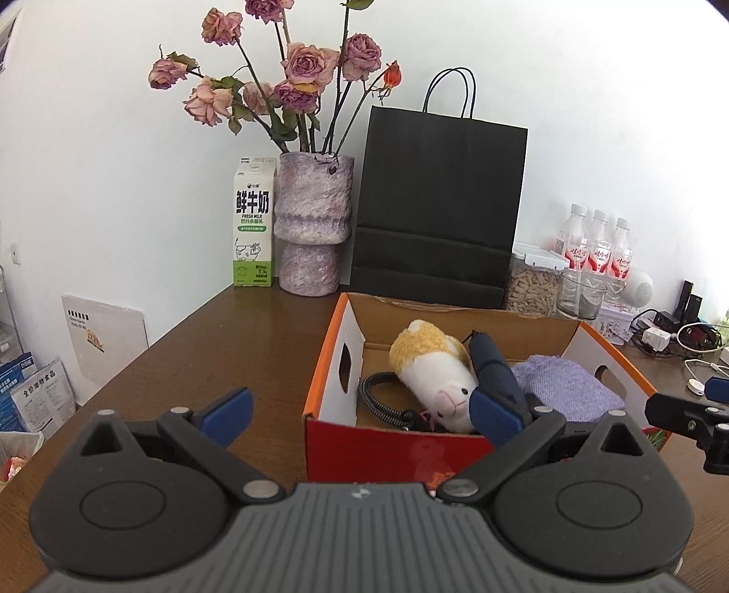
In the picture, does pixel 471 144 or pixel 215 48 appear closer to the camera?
pixel 471 144

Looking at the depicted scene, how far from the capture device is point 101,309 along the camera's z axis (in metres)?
0.799

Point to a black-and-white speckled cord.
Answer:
(369, 400)

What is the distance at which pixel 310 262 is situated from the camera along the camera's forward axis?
0.565 m

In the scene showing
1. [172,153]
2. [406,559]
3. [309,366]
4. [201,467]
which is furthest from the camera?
[172,153]

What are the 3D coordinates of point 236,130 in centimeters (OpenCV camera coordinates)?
(-19.3, -26.9, 44.9)

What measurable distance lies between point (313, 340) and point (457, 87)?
512 millimetres

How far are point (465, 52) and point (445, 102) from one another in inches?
4.85

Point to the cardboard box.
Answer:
(397, 449)

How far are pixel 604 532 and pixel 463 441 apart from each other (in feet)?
0.540

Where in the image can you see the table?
(228, 347)

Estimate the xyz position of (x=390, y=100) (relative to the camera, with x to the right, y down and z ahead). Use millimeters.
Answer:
(52, -377, 544)

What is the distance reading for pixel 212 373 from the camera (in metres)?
0.345

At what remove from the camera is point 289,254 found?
57.1 cm

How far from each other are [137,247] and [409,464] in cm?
82.5

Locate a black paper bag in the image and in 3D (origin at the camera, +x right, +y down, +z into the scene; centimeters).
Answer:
[440,205], at (12.2, -15.5, 50.5)

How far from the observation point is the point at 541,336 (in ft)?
1.349

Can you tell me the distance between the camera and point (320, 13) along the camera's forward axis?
487 millimetres

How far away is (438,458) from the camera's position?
20.3cm

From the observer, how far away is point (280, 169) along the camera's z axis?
20.55 inches
